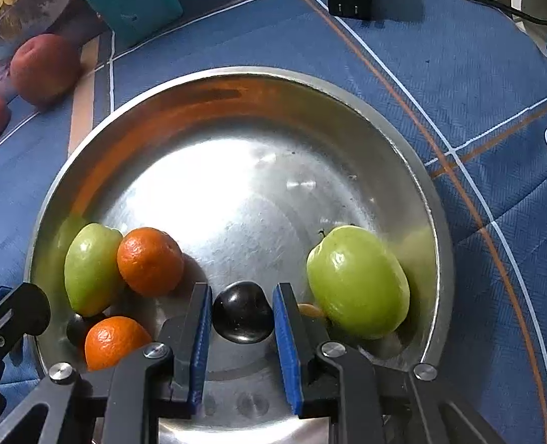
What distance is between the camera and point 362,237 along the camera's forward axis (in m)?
0.12

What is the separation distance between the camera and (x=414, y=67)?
0.18 m

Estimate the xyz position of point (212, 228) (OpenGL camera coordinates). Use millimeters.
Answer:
(-34, -4, -172)

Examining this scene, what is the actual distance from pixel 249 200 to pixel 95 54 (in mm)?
262

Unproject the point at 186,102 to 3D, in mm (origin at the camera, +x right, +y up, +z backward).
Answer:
(-53, 75, -177)

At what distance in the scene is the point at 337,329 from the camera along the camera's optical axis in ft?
0.44

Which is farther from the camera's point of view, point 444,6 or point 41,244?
point 444,6

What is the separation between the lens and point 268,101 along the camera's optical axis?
0.554 feet

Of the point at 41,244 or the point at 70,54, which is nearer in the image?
the point at 41,244

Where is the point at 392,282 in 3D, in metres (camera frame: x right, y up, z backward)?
(0.047, -0.024, -0.114)

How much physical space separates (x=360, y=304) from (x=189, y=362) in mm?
69

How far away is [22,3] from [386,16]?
0.39 metres

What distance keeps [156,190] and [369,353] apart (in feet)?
0.51

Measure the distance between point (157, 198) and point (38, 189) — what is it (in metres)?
0.13

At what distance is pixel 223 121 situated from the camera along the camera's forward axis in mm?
183

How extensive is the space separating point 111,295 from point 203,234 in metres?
0.06

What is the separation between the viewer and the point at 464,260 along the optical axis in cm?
14.1

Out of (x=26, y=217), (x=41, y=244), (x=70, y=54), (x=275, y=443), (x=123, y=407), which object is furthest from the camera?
(x=70, y=54)

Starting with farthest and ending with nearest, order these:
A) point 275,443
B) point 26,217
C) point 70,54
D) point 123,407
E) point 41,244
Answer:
1. point 70,54
2. point 26,217
3. point 41,244
4. point 275,443
5. point 123,407

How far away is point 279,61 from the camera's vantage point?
0.20 meters

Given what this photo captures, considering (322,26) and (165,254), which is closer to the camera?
(165,254)

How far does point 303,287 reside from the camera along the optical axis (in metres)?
0.15

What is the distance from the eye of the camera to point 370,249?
11.9 centimetres
